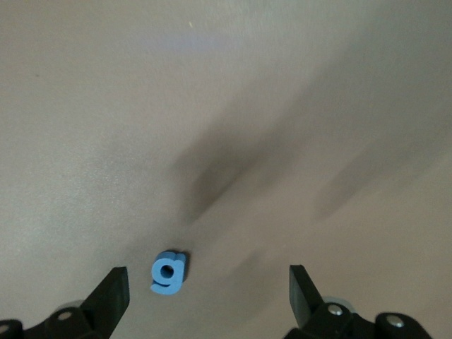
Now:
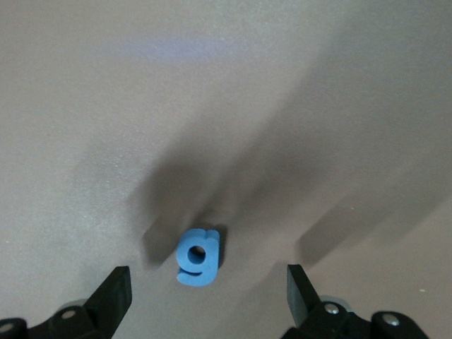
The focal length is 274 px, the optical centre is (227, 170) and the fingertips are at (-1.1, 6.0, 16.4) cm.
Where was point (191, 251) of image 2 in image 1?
[163, 268]
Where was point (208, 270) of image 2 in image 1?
[175, 283]
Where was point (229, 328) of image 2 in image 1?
[188, 327]
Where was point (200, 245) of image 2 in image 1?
[170, 264]
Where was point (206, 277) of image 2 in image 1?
[173, 288]
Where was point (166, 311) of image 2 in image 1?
[140, 312]
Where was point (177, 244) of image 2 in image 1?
[153, 261]
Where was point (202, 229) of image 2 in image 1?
[173, 253]
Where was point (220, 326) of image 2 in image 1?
[181, 325]
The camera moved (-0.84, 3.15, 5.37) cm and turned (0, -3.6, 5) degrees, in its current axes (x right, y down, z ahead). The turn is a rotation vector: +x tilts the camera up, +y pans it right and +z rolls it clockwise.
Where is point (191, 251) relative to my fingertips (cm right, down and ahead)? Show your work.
Match in image 1: (163, 268)
Lens distortion: small, but the shift is too small to rely on once the turn is undone
Estimated depth ≈ 15.7 cm
Right of the camera = (x - centre x) · depth / focal length = (191 - 227) · 15.7 / 274 = -2.1 cm
Down from the camera = (y - centre y) · depth / focal length = (251 - 170) · 15.7 / 274 = 4.6 cm
Offset = (right, down, depth) - fingertips = (-2.1, 4.6, 15.7) - (-1.1, 6.0, 16.4) = (-1.0, -1.4, -0.7) cm
Is that point where the fingertips would close? maybe
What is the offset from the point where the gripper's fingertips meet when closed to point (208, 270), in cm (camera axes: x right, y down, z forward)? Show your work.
Match in image 1: (175, 283)
Lens distortion: small
With the camera's turn undone = (175, 283) rotated by (0, 3.6, -5) degrees = (203, 285)
Disparity in y = 285 - 270 = 15 px
Pixels from centre = 285 - 170 = 115 px
Depth = (focal length · move down - pixels from centre · move ahead) / disparity = (274 · 3.15 - 115 · 5.37) / 15 = (863.1 - 617.55) / 15 = 245.55 / 15 = 16.4 cm
Right of the camera = (x - centre x) · depth / focal length = (208 - 227) · 16.4 / 274 = -1.1 cm
Down from the camera = (y - centre y) · depth / focal length = (270 - 170) · 16.4 / 274 = 6.0 cm
Offset = (right, down, depth) - fingertips = (-1.1, 6.0, 16.4) - (-1.1, 6.0, 16.4) = (0.0, 0.0, 0.0) cm
Is that point where the fingertips would close? yes
